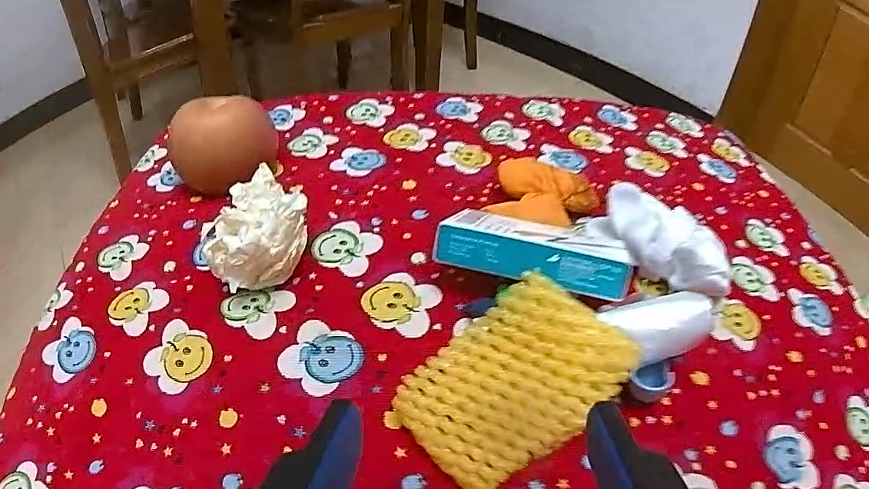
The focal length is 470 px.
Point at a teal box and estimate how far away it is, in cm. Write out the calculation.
Position in the image: (482, 241)
Edge pixels: (437, 230), (631, 273)
Size in the image = sqrt((631 - 437)**2 + (273 - 230)**2) = 199 px
Real size ~ 9.0 cm
Depth = focal length * real size / size in the image = 470 * 9.0 / 199 = 21.3 cm
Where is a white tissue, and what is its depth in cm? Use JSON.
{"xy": [256, 245], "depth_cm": 19.4}
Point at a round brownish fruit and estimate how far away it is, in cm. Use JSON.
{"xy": [222, 141], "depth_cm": 25.2}
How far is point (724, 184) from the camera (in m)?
0.35
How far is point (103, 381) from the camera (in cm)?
17.4
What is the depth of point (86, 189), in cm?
112.8
